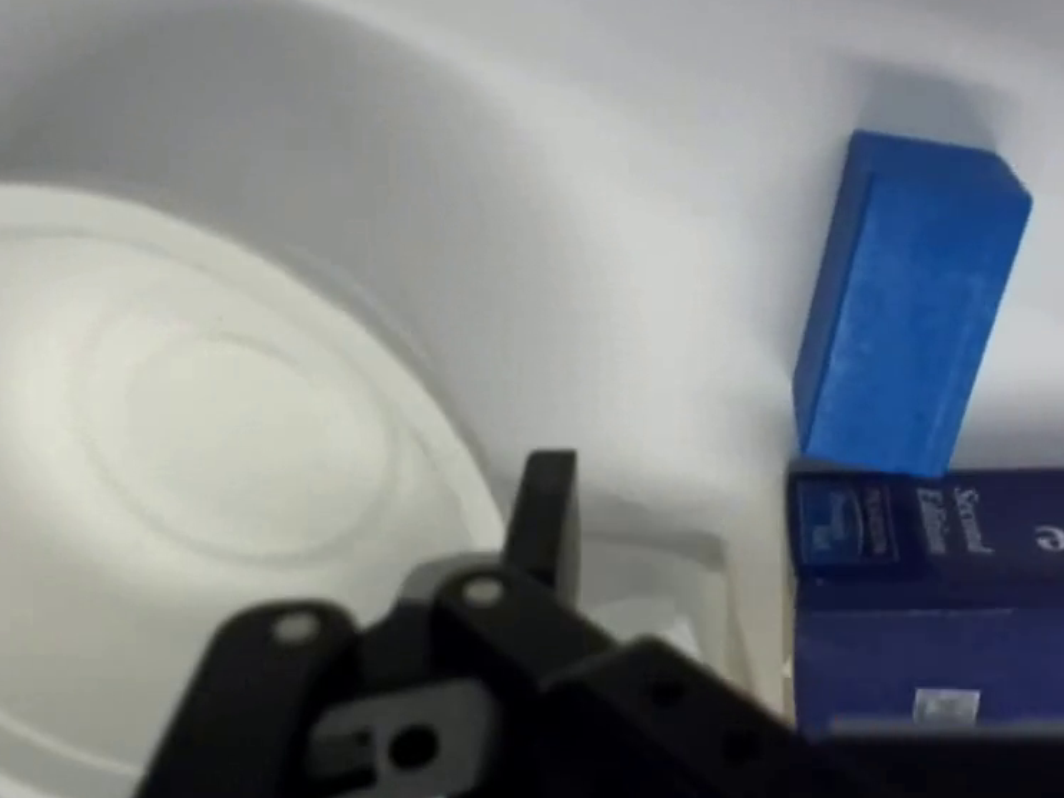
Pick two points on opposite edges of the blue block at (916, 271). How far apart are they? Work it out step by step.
Real span ≈ 6.5 cm
Endpoints: (869, 468), (947, 145)
Span in pixels = √((947 - 869)² + (468 - 145)²) = 332 px
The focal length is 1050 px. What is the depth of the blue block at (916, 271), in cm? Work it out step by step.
Depth = focal length · real span / span in pixels = 1050 · 6.5 / 332 = 20.6 cm
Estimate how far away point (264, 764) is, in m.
0.09
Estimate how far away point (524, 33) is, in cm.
21.3
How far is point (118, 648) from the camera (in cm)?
24.8
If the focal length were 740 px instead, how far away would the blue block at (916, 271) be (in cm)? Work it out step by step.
Depth = focal length · real span / span in pixels = 740 · 6.5 / 332 = 14.5 cm
